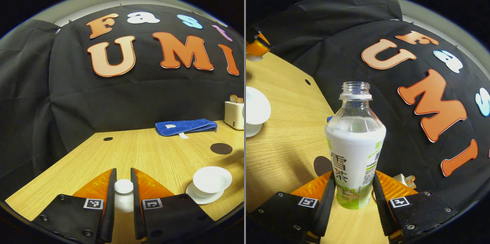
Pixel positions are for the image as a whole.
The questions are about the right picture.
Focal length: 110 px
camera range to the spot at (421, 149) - 49.4 centimeters.
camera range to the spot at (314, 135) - 34.0 centimeters.
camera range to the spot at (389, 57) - 55.9 centimeters.
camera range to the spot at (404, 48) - 54.4 centimeters.
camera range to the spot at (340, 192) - 10.5 centimeters.
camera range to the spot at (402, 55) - 54.1 centimeters.
